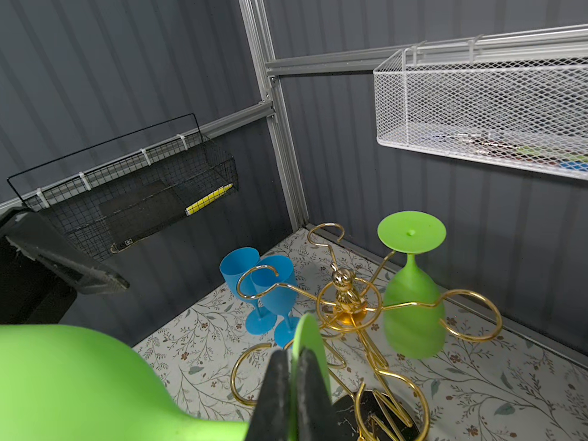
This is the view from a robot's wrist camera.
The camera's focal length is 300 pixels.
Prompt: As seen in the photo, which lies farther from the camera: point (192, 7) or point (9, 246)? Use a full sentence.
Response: Comparing point (192, 7) with point (9, 246), the object at greater depth is point (192, 7).

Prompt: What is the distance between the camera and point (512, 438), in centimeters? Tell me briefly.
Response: The distance between the lens and point (512, 438) is 44.5 cm.

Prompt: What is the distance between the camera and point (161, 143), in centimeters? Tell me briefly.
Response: The picture puts point (161, 143) at a depth of 67.8 cm.

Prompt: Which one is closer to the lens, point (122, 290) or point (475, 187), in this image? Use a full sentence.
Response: Out of point (122, 290) and point (475, 187), closest to the camera is point (122, 290).

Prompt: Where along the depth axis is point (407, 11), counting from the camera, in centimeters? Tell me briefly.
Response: Looking through the camera, point (407, 11) is about 47.0 cm away.

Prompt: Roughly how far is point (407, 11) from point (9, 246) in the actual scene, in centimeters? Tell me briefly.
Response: Going straight from point (407, 11) to point (9, 246) covers 57.0 cm.

